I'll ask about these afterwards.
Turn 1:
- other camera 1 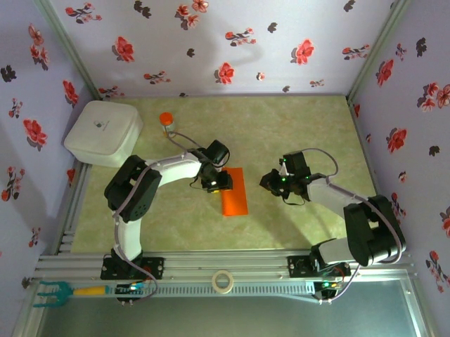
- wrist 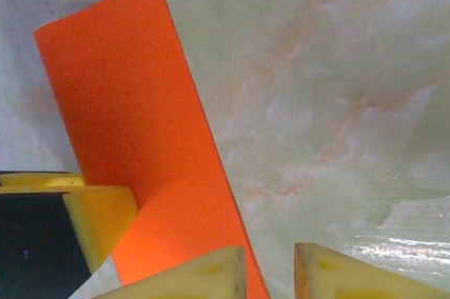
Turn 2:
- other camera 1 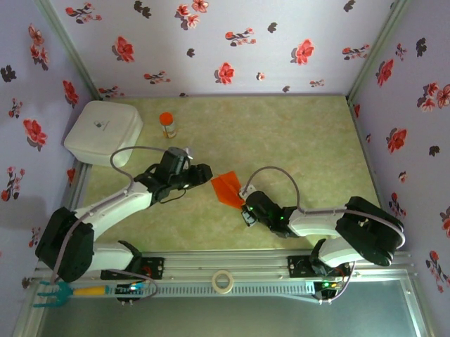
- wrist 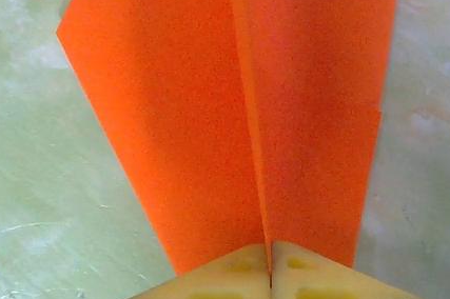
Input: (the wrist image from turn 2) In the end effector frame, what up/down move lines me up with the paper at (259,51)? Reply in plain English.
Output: Moving 3.6 cm up aligns it.
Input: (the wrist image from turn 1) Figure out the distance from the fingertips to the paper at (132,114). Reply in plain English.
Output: Looks like 12.3 cm.
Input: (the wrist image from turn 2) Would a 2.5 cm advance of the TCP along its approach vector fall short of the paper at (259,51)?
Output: yes
